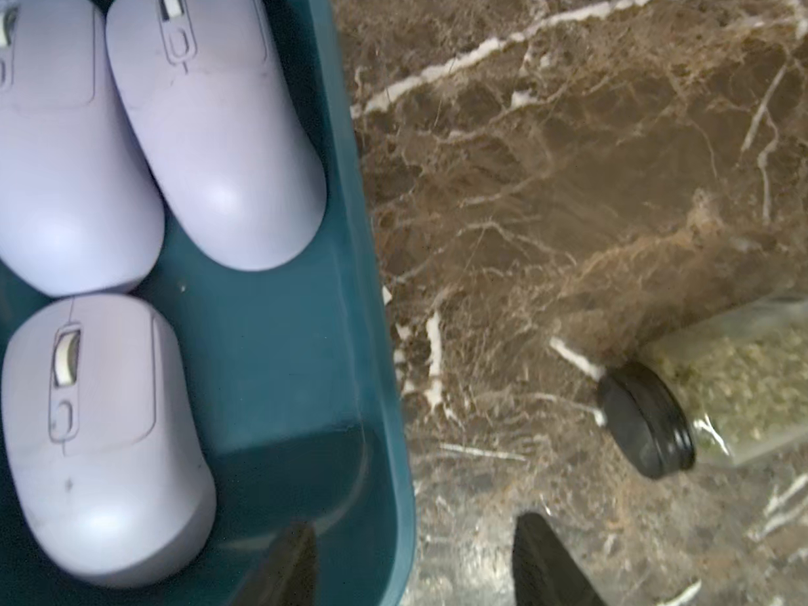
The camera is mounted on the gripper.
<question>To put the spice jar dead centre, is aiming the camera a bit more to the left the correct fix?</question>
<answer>no</answer>
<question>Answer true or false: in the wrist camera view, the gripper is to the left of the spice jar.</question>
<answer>true</answer>
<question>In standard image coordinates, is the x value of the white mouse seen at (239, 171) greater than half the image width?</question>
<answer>no</answer>
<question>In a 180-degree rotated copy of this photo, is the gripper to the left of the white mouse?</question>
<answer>yes</answer>
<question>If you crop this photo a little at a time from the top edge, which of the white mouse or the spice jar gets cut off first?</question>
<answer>the white mouse</answer>
